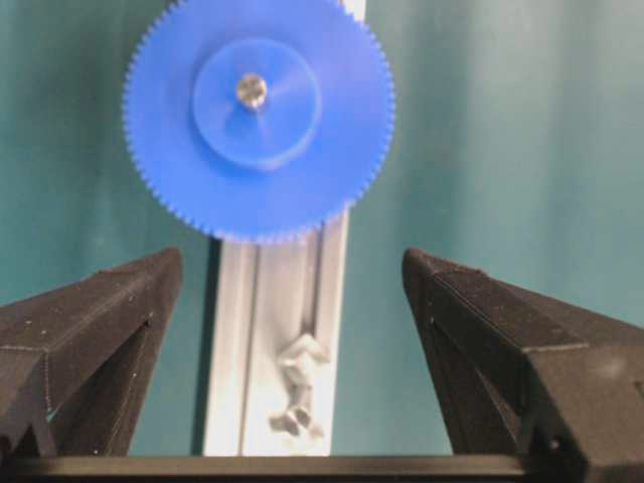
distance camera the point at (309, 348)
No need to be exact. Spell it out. three hundred thirteen millimetres
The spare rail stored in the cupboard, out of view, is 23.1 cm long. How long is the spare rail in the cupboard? 23.1 cm
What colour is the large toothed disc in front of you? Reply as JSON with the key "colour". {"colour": "blue"}
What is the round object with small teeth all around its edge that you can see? It is a gear wheel.
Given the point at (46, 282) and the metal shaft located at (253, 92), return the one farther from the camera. the point at (46, 282)
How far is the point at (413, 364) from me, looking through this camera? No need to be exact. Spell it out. three hundred thirty-eight millimetres
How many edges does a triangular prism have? Nine edges
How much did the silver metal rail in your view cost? I can't tell what the metal rail cost from a photo.
